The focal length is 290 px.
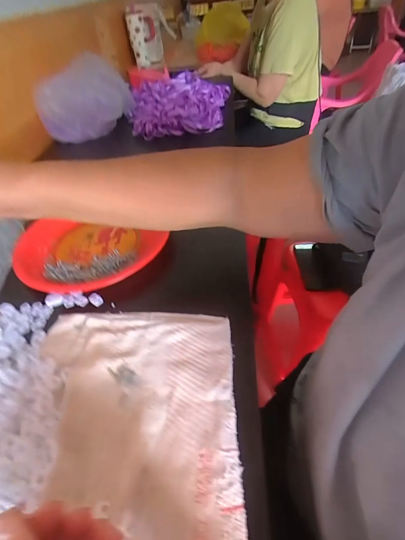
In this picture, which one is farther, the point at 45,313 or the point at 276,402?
the point at 276,402

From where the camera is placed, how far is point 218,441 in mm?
241

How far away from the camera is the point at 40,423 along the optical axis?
0.26 m

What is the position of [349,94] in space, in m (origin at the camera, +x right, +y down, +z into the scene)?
(0.983, -1.177, 1.926)

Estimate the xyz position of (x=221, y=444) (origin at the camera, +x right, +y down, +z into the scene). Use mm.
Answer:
(15, 145, 239)

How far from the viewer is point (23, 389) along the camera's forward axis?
0.29 meters

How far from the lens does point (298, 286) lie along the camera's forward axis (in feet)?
2.58

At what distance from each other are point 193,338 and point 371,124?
0.820ft

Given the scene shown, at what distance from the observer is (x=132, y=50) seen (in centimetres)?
134.9

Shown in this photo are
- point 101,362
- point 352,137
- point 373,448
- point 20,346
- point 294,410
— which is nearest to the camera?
point 373,448

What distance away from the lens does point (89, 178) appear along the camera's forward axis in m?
0.27

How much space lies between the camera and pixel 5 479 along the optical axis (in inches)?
8.67

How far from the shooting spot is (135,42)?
1291 millimetres

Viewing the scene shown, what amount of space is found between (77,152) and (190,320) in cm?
67.8

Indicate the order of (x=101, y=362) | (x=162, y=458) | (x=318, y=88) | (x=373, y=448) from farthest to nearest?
(x=318, y=88) > (x=101, y=362) > (x=162, y=458) > (x=373, y=448)

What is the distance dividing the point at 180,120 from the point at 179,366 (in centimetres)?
64.2

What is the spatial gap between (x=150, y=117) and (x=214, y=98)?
0.21 meters

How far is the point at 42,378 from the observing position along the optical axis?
29.3 centimetres

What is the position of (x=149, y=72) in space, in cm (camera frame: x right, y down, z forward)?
(-19.0, -70.5, 102.8)

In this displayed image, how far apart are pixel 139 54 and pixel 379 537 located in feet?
5.49

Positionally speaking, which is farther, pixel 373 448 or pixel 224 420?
pixel 224 420

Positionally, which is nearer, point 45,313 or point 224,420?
point 224,420

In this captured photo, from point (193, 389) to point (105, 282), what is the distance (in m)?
0.18
